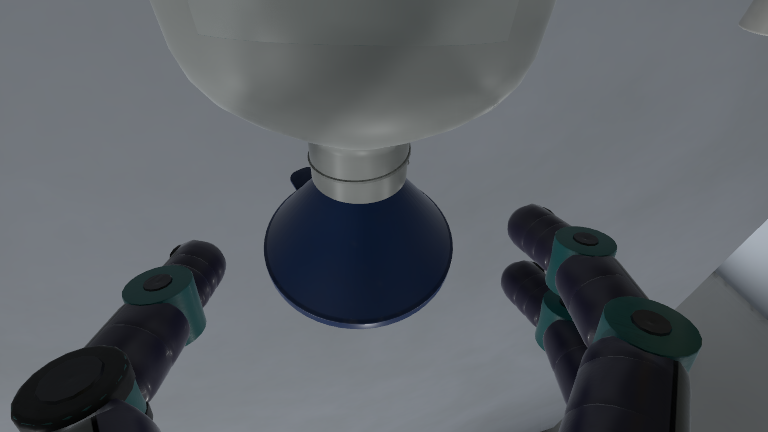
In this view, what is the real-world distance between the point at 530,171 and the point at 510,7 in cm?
47.1

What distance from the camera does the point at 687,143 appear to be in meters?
0.556

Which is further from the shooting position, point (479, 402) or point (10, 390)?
point (479, 402)

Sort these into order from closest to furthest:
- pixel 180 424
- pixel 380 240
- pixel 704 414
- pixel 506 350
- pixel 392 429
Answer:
pixel 380 240 < pixel 180 424 < pixel 506 350 < pixel 392 429 < pixel 704 414

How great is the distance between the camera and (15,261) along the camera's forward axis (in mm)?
383

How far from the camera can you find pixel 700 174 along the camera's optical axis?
0.623 m

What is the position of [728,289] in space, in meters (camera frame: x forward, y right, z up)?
(2.321, 2.041, -0.435)

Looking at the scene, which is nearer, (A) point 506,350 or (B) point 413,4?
(B) point 413,4

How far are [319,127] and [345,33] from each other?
0.065 feet

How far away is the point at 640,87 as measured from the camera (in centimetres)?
45.5

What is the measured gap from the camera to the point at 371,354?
2.427ft

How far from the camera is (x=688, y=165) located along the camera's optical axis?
0.596 m

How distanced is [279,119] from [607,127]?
51.5cm

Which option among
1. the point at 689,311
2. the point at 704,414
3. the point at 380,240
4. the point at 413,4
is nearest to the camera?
the point at 413,4

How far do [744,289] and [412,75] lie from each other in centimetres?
306.1

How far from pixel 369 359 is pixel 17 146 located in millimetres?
611

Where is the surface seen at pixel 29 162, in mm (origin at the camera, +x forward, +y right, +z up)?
(321, -291, 44)

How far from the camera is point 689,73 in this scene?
0.461 meters

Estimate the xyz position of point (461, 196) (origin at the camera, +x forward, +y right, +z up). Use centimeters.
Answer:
(50.0, 9.9, 2.5)

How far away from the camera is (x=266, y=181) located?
40.0 centimetres

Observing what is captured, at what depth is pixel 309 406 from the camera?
32.59 inches

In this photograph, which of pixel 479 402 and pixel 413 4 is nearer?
pixel 413 4

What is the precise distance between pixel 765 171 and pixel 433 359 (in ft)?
2.270
